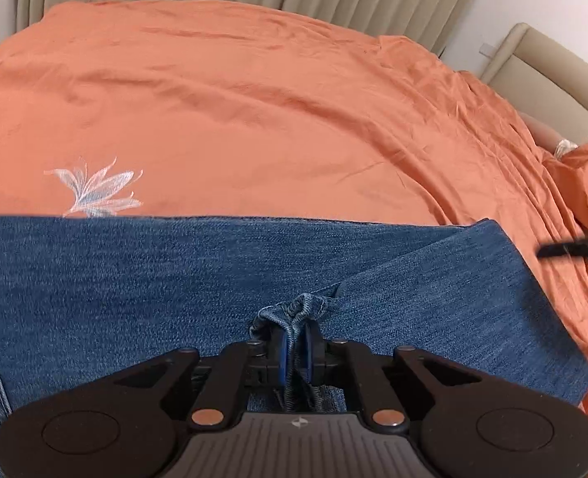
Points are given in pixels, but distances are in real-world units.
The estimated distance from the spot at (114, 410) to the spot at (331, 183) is 21.7 centimeters.
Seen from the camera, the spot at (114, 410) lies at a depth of 5.5 centimeters.
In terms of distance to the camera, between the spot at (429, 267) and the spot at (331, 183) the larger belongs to the spot at (331, 183).
